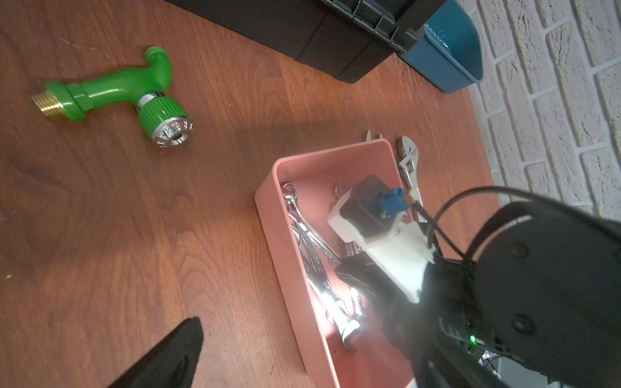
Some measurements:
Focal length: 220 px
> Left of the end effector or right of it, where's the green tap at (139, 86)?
left
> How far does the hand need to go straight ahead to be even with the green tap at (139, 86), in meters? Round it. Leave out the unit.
0.14
